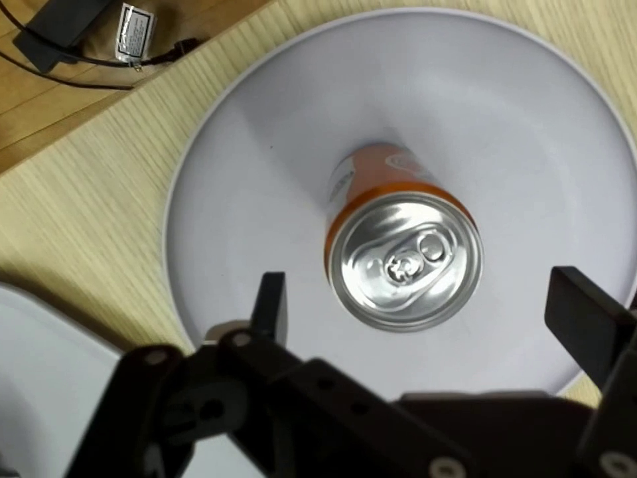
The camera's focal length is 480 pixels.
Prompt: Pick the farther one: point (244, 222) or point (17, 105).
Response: Point (17, 105), it's more distant.

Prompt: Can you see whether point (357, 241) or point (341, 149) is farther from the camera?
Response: Point (341, 149) is further.

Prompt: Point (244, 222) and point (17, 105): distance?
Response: Close to 92.3 centimetres.

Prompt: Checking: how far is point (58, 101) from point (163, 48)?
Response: Best guess: 24.3 centimetres.

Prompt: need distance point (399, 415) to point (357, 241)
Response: Roughly 9.1 centimetres in a straight line.

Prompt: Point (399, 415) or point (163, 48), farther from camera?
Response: The more distant is point (163, 48).

